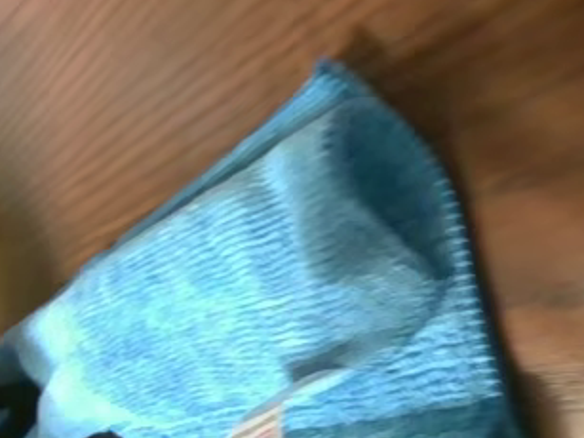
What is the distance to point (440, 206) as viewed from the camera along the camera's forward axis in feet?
0.439

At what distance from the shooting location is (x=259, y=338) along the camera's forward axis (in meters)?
0.169

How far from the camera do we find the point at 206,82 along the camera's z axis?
0.201 meters

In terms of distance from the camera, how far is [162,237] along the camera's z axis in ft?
0.622

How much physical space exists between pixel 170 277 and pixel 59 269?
127 mm

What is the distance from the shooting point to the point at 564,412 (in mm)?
119

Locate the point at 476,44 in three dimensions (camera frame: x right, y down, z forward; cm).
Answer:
(3.9, -3.7, 12.7)

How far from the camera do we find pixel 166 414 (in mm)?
217

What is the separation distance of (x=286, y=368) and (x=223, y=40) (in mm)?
98

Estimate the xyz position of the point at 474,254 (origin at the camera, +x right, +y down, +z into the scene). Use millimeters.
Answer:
(40, 8, 132)

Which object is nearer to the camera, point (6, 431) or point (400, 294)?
point (400, 294)

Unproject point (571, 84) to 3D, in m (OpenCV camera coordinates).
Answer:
(0.053, -0.026, 0.112)

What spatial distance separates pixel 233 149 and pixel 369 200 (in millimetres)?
64

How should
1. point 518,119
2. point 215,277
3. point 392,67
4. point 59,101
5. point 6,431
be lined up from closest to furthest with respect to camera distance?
point 518,119 → point 392,67 → point 215,277 → point 59,101 → point 6,431

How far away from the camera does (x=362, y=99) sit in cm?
14.1

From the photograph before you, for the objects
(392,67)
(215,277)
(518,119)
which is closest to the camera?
(518,119)

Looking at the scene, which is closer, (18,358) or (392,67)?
(392,67)

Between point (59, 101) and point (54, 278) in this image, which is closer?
point (59, 101)

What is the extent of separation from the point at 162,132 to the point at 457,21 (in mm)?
122

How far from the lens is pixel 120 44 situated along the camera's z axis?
23.8 centimetres

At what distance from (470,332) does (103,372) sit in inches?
6.02

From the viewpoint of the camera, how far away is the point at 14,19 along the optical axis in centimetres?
30.5
